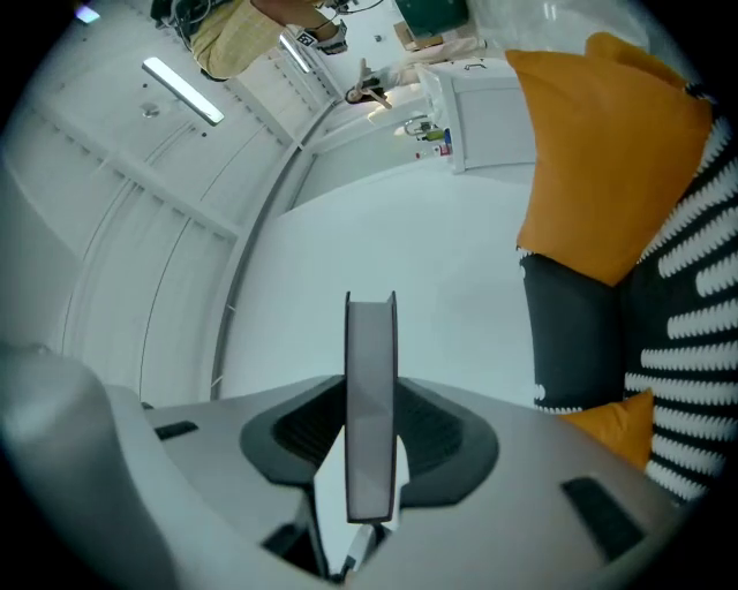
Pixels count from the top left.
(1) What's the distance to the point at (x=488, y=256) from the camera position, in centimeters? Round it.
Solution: 56
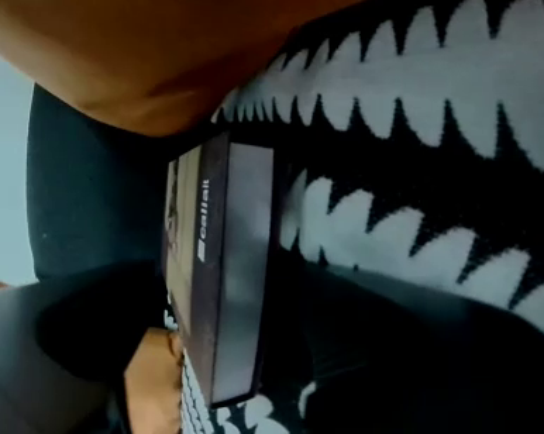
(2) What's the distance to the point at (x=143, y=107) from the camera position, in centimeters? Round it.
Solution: 12
